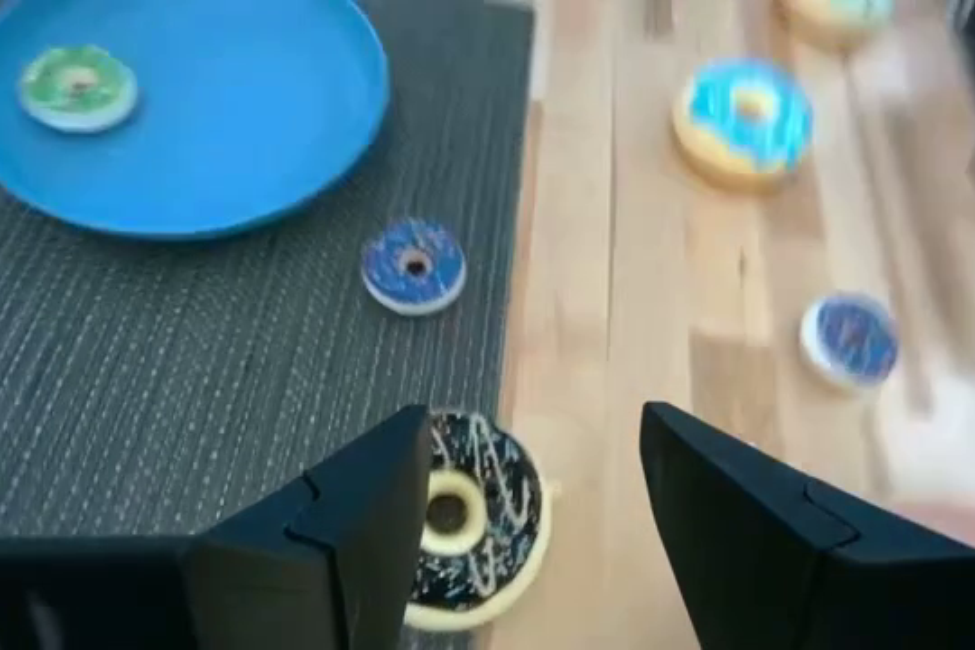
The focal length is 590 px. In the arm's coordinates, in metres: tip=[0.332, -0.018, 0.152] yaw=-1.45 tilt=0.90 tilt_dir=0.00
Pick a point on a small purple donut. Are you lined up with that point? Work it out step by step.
Small purple donut: at (414, 260)
Where the gripper would land if lowered vertically: (465, 557)
Error right in the image ≈ -0.028 m
Error up in the image ≈ 0.138 m
Image right, in the arm's axes = (cos(yaw), sin(yaw)) = (cos(-1.45), sin(-1.45)) = (0.121, -0.993)
Image up, in the arm's axes = (-sin(yaw), cos(yaw)) = (0.993, 0.121)
Move = error right × image right + error up × image up = -0.028 × (0.121, -0.993) + 0.138 × (0.993, 0.121) = (0.134, 0.045) m
Target = tip + move = (0.332, -0.018) + (0.134, 0.045) = (0.466, 0.027) m
Distance to move = √(0.134² + 0.045²) = 0.141 m
Lined up (within 0.02 m)? 0.141 ≥ 0.02, so no
